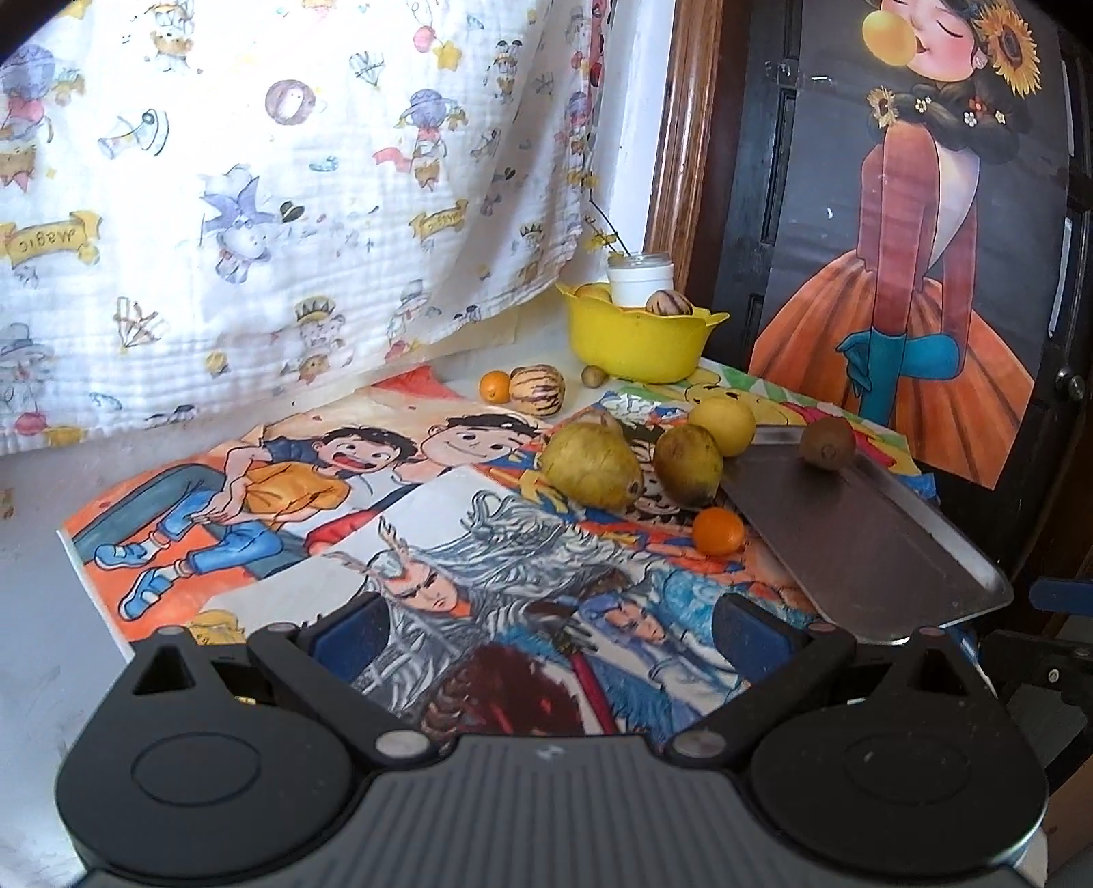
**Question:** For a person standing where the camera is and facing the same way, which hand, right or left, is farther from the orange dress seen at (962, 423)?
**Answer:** Left.

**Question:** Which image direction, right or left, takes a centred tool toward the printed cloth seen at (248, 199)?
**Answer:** Left.

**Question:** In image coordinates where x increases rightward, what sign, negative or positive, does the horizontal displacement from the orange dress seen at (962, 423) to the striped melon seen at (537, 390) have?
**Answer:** Negative.

